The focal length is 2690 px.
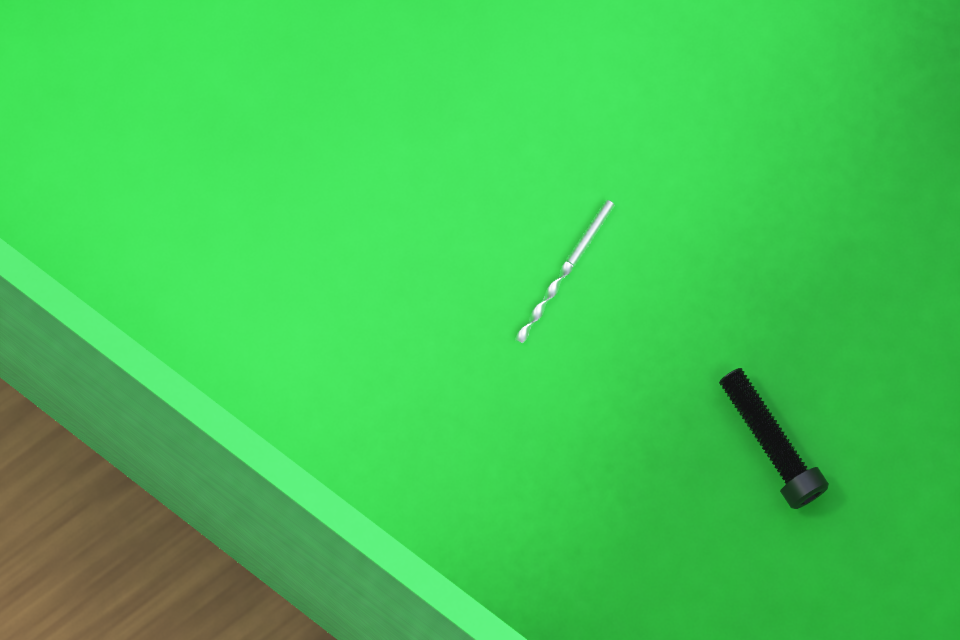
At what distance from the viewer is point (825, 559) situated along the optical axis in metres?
0.74

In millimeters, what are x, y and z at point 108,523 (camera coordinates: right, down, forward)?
(-105, 57, 759)

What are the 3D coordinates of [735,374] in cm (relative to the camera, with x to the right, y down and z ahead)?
(7.1, 1.5, 75.1)

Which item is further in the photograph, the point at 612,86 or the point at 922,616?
the point at 612,86

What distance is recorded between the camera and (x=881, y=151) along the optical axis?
0.78m

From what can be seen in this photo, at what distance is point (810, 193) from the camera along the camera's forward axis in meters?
0.77

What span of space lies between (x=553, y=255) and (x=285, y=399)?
87mm

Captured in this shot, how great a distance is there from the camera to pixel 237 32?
2.616 ft

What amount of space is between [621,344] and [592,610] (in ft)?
0.25

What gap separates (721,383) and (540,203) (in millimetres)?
76

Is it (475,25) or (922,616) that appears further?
(475,25)

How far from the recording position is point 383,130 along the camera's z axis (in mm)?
786

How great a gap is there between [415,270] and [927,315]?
0.15 m

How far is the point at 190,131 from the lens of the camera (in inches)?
31.06

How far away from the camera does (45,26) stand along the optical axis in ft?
2.63

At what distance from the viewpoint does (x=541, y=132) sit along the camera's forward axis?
0.78 metres

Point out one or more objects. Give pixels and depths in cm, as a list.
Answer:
- bolt (774, 442): 74.4 cm

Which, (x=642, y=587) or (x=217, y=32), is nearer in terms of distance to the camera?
(x=642, y=587)
